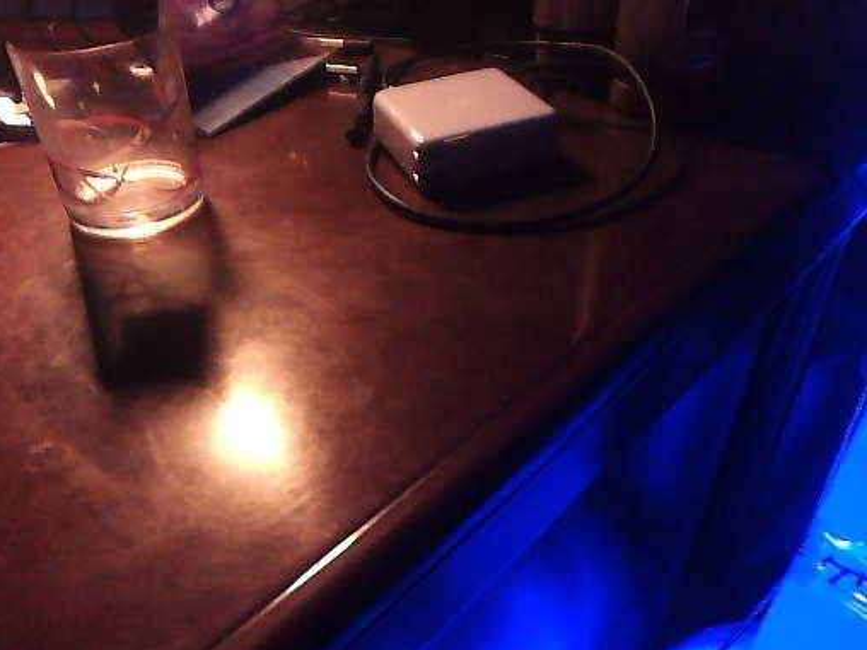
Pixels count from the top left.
the cup @ (110, 110) aperture needed:
7.3 cm
dist the white charger box @ (454, 128) to the cup @ (110, 110):
16.9 cm
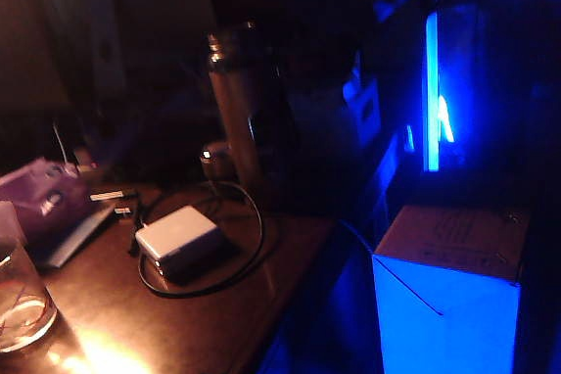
the white charger aperture needed:
8.2 cm
dist the white charger @ (181, 238) to the blue-lit carton @ (446, 262):
27.3 cm
